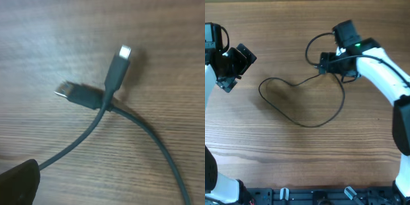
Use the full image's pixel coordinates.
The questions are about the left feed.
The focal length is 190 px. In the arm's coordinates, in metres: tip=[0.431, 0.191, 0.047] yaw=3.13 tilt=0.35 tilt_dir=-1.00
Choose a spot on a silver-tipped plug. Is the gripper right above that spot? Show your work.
Silver-tipped plug: pixel (120, 63)
Spot straight below the gripper: (142, 135)
Error right in the image ≈ -0.015 m
Error up in the image ≈ 0.056 m
Image right, in the arm's axes = (cos(yaw), sin(yaw)) = (cos(3.13), sin(3.13)) = (-1.000, 0.012)
Image up, in the arm's axes = (-sin(yaw), cos(yaw)) = (-0.012, -1.000)
Move = error right × image right + error up × image up = -0.015 × (-1.000, 0.012) + 0.056 × (-0.012, -1.000) = (0.014, -0.056) m
Goal = tip + move = (0.431, 0.191) + (0.014, -0.056) = (0.445, 0.135) m
Length of the move = √(0.014² + (-0.056)²) = 0.058 m
Lined up (within 0.02 m)? 0.058 ≥ 0.02, so no
